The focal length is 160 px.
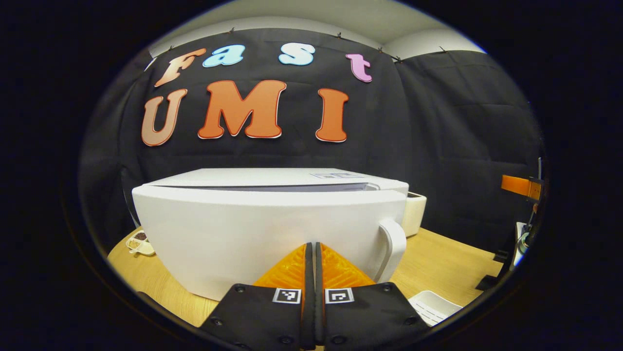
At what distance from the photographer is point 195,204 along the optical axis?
0.384ft

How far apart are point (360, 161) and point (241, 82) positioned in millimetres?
725

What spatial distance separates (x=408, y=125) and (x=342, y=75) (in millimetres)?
487

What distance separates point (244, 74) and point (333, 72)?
449mm

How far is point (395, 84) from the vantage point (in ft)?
2.358

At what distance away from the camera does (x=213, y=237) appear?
123 millimetres

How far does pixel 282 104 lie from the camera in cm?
59.8

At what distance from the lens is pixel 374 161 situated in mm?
730

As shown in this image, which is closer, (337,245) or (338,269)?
(338,269)

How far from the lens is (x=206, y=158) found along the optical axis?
1.822 ft

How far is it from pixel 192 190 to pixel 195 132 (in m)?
0.593

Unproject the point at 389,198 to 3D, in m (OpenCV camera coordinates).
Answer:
(0.089, 0.026, 0.161)

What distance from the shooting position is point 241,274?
133mm

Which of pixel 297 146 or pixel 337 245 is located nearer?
pixel 337 245

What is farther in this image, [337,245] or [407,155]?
[407,155]

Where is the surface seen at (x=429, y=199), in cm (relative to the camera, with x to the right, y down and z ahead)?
(68.8, 13.9, 71.1)

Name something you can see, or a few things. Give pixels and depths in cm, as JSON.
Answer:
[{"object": "nearly shut microwave door", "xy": [263, 234], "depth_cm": 13.3}]

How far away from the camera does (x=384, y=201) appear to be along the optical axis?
6.11 inches
